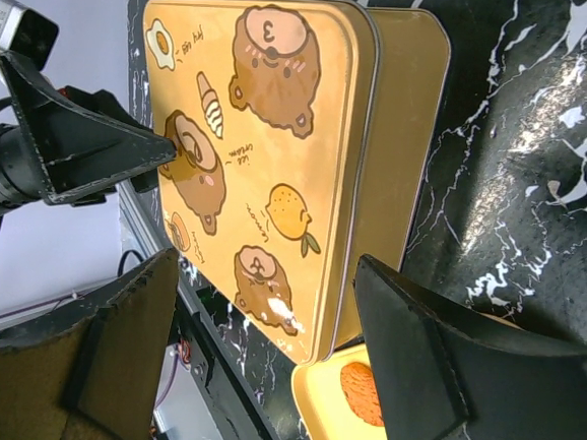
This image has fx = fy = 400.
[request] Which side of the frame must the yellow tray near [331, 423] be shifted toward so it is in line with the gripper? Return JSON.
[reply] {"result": "left"}
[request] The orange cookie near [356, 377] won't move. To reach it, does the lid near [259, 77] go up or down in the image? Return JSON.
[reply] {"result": "down"}
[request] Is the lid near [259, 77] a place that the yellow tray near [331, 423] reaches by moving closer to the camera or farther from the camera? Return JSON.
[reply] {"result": "closer"}
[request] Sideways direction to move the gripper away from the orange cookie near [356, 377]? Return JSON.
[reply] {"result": "left"}
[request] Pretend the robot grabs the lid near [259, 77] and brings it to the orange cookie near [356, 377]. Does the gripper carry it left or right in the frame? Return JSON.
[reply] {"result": "right"}
